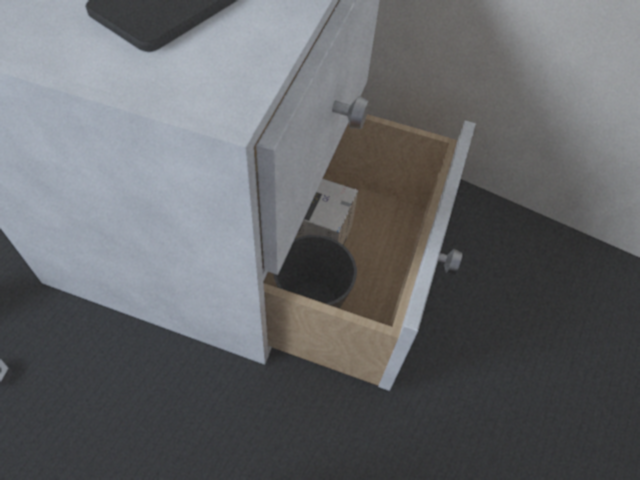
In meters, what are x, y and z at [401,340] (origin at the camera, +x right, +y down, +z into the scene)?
(0.072, 0.088, 0.490)

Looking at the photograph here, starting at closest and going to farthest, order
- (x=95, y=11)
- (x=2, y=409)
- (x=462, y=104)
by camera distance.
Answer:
(x=95, y=11) < (x=2, y=409) < (x=462, y=104)

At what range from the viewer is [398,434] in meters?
0.581

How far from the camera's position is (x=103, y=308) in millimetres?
642

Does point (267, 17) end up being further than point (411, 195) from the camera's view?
No

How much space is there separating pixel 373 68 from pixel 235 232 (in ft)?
1.294

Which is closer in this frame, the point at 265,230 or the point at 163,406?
the point at 265,230

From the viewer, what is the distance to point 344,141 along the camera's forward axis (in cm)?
68.1

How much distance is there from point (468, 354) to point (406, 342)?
6.95 inches

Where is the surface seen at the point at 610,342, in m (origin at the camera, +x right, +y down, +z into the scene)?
(0.340, 0.120, 0.651)

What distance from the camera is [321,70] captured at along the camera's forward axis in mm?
395

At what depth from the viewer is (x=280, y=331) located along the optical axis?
572mm

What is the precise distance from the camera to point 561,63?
0.582 m

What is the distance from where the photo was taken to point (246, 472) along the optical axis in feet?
1.814

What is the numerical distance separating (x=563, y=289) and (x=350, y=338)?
317mm

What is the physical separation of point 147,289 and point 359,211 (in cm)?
29.0

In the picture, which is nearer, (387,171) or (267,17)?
(267,17)

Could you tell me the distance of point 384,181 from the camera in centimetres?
71.4

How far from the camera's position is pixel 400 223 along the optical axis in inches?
28.09

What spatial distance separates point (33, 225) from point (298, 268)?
0.890 ft

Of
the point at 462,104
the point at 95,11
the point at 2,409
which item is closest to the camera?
the point at 95,11

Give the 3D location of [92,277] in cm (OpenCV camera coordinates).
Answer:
(-23.9, 3.9, 58.4)

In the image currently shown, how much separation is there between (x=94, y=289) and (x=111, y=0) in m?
0.334
